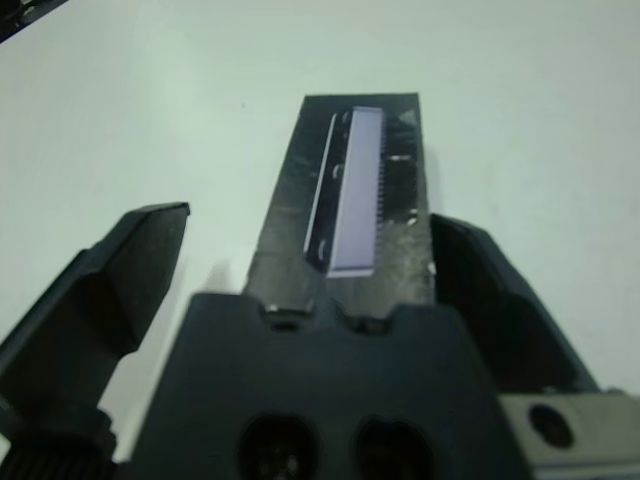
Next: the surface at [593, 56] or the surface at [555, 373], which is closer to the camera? The surface at [555, 373].
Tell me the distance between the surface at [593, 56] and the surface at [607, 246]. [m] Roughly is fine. Approximately 0.16 m.
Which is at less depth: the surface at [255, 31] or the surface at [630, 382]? The surface at [630, 382].
